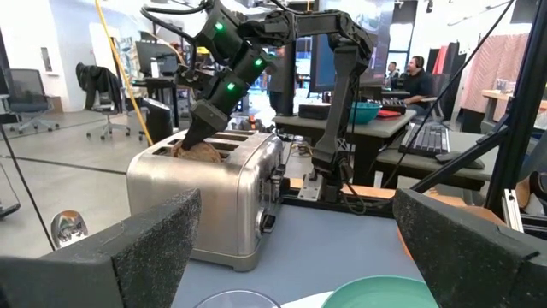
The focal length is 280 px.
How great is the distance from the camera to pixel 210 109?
1.352 feet

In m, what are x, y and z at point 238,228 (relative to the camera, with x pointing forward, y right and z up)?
(0.466, -0.062, -0.120)

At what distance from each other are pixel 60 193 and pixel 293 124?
294.4 centimetres

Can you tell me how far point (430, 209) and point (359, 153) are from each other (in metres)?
0.915

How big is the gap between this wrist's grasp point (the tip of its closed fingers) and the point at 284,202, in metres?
0.636

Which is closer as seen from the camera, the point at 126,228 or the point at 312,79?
the point at 126,228

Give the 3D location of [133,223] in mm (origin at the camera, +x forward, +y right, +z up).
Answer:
(74, -38, -18)

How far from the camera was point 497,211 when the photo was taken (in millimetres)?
645

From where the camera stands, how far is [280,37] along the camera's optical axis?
1.493 feet

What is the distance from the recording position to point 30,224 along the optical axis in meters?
2.293

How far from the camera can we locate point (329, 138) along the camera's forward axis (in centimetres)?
66.7

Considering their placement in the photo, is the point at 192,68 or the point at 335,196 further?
the point at 335,196

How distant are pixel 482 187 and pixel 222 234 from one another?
2.637ft

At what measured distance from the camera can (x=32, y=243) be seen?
6.708ft

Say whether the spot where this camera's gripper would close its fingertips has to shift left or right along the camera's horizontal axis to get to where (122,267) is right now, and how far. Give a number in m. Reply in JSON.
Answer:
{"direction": "left", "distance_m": 0.044}

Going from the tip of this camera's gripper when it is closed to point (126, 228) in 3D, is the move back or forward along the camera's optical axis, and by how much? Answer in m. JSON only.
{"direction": "back", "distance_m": 0.040}

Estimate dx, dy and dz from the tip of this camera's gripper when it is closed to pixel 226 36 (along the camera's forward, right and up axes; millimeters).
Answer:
(301, -83, 198)

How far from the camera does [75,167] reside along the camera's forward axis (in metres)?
3.527

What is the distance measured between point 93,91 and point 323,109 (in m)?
5.014

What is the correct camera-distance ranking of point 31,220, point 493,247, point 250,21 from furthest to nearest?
1. point 31,220
2. point 250,21
3. point 493,247

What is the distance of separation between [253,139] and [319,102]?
0.591 metres

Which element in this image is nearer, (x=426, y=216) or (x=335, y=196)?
(x=426, y=216)

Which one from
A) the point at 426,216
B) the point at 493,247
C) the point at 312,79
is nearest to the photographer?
the point at 493,247

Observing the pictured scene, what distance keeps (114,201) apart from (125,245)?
3.098m

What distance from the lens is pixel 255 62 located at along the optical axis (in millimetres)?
446

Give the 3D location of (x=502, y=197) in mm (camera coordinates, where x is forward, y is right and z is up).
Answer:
(599, 498, -88)

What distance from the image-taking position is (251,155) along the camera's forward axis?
509 millimetres
